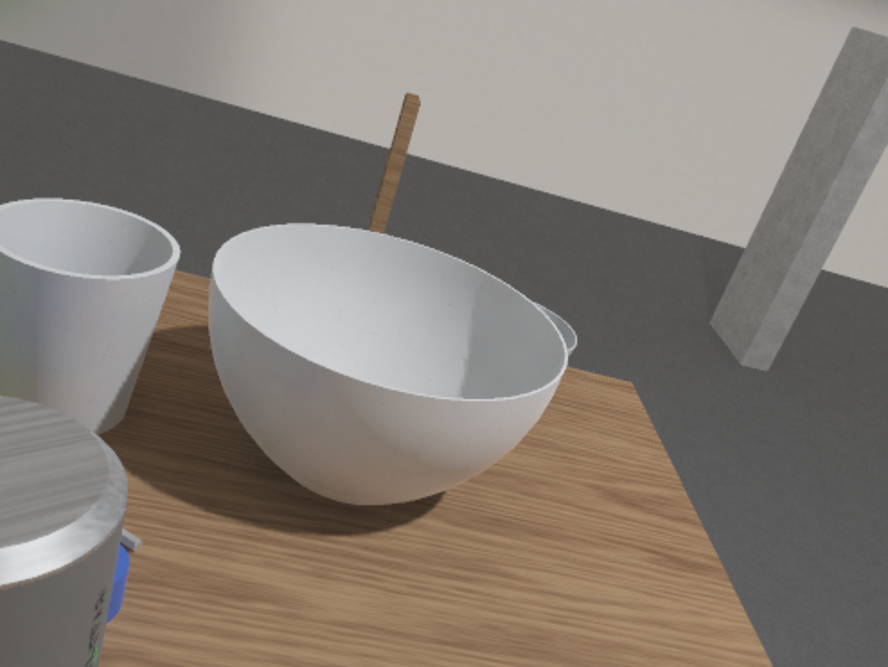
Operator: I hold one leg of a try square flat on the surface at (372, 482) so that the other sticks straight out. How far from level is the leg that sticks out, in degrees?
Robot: approx. 31 degrees
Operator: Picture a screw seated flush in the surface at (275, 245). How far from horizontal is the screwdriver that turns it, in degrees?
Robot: approx. 4 degrees
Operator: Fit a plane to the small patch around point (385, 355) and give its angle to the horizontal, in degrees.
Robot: approx. 54 degrees
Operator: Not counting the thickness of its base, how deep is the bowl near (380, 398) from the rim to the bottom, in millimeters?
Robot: approx. 79 mm
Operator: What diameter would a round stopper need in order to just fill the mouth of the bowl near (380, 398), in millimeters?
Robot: approx. 159 mm
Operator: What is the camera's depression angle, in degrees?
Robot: approx. 24 degrees
